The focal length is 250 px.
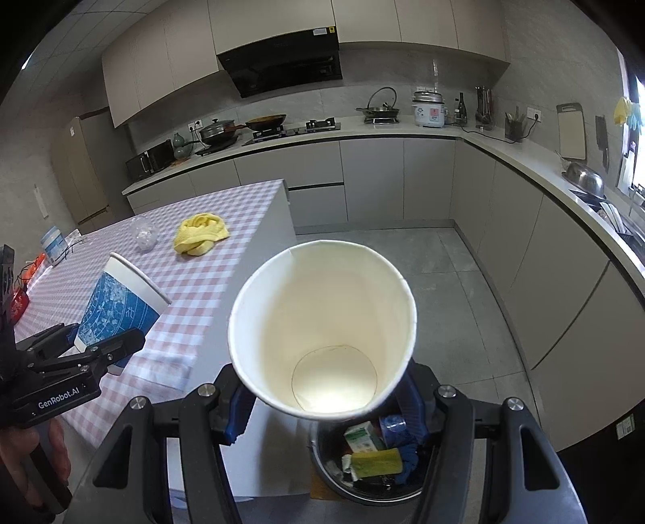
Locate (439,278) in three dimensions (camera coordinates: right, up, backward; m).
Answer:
(0.736, -0.005, -1.478)

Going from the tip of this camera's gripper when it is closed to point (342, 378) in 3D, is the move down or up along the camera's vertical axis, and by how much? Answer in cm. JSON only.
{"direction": "down", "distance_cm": 1.9}

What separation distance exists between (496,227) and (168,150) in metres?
2.827

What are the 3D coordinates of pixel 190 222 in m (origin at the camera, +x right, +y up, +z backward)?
(-0.250, 0.103, -0.402)

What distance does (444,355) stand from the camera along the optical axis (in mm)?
1084

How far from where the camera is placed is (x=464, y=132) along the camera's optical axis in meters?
1.319

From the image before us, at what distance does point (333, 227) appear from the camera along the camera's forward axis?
1.985 m

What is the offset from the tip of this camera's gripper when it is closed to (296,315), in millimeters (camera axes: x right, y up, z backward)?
(-16, 17, 7)

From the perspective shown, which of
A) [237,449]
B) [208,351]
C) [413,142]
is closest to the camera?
[208,351]

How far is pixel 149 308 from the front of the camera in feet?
0.518

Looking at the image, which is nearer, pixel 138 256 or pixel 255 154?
pixel 138 256

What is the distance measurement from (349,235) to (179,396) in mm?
1848

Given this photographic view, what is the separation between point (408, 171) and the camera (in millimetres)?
1591

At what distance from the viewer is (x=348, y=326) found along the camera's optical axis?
0.129 metres

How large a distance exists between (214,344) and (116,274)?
6.50 inches

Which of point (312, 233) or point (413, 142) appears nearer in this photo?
point (413, 142)

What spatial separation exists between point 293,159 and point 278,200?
1221 millimetres

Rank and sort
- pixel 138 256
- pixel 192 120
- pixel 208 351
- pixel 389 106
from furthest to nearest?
pixel 192 120
pixel 389 106
pixel 138 256
pixel 208 351

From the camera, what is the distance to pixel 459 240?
1.732 meters

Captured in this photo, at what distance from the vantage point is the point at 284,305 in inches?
4.51

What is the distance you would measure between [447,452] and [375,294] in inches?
2.88

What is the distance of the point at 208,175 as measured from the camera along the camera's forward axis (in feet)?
5.540

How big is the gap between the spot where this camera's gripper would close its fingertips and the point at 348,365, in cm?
1.8

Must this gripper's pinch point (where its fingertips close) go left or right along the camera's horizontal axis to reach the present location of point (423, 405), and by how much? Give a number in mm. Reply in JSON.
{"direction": "right", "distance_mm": 32}

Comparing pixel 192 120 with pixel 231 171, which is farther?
pixel 192 120

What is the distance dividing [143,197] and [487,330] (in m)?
2.933

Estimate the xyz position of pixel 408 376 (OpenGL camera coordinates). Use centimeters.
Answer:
(3.1, -3.7, -8.4)
